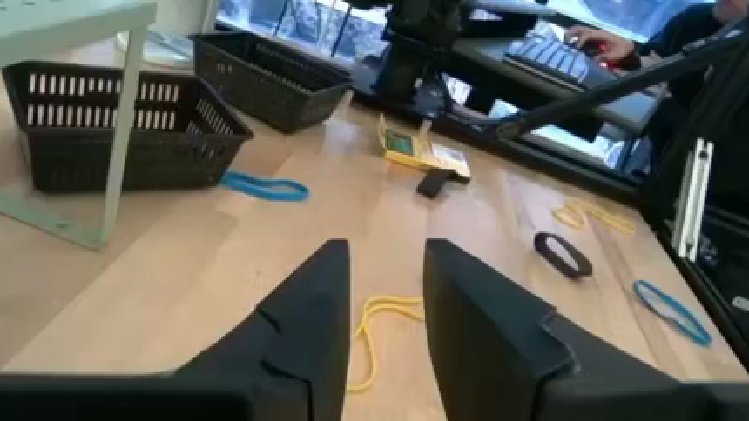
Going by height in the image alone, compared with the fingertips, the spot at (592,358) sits lower.
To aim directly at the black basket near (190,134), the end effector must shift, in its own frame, down.
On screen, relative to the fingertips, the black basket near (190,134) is higher.
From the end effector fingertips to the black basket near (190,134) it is 12.0 in.
